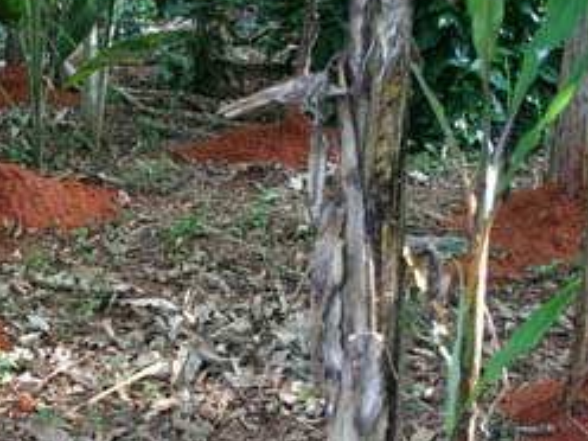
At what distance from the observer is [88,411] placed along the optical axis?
14.2ft

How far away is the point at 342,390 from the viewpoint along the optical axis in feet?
7.99

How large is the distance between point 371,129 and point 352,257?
8.9 inches

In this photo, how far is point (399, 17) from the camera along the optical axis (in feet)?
7.71

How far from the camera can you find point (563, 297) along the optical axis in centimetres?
251

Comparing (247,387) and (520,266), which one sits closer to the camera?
(247,387)

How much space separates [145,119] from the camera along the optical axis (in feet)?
27.0

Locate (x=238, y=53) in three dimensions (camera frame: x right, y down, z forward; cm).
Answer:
(-43, -126, 1019)

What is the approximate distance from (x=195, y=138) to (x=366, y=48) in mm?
5649

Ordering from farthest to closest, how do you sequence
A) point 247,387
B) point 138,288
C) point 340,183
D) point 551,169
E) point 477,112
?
point 477,112, point 551,169, point 138,288, point 247,387, point 340,183

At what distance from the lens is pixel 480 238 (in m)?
2.46

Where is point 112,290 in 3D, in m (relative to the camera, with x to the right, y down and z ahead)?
(-0.73, 0.28, 5.34)

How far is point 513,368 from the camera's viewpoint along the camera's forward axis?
4.78m

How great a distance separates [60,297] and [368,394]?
3093 mm

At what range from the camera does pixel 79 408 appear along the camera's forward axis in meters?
4.34

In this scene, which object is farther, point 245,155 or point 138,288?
point 245,155

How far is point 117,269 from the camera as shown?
18.6 ft

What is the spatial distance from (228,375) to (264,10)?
447 centimetres

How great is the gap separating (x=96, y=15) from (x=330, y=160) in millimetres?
4933

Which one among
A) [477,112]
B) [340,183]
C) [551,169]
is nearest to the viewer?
[340,183]

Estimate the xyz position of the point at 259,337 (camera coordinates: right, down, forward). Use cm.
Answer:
(-13, 44, 497)

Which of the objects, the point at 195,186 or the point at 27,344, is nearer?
the point at 27,344

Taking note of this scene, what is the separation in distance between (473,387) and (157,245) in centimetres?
360
